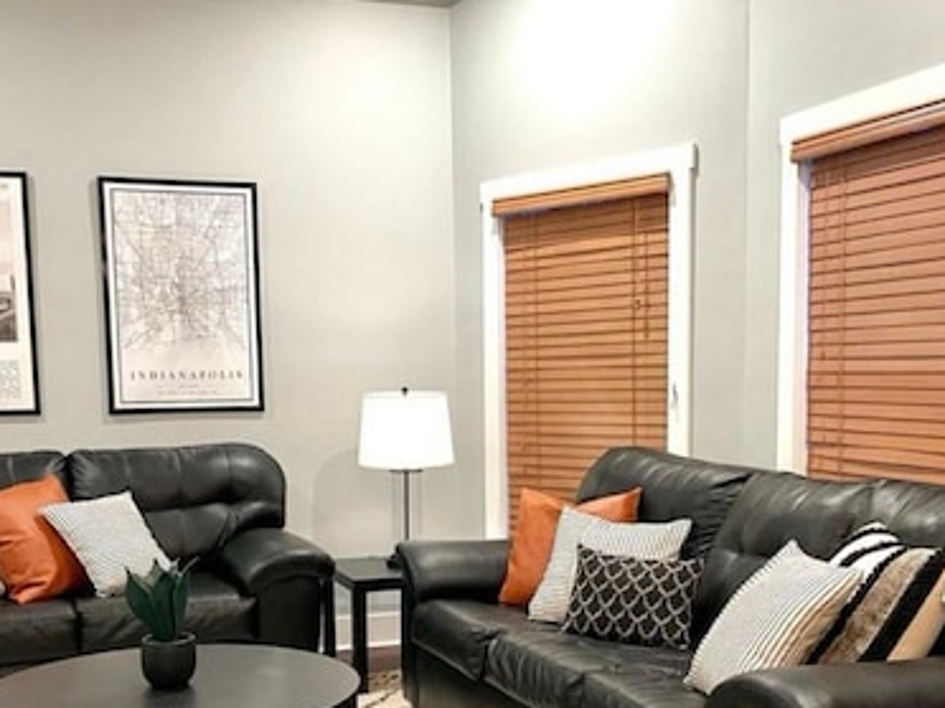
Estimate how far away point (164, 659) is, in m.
3.035
